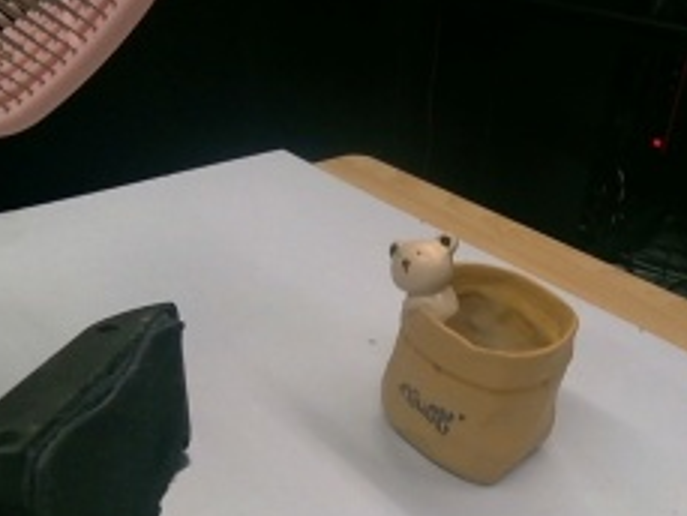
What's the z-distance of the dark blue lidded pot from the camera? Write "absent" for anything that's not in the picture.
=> absent
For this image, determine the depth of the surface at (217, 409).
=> 1.1 ft
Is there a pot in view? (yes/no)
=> yes
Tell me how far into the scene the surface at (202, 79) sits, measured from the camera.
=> 4.3 ft
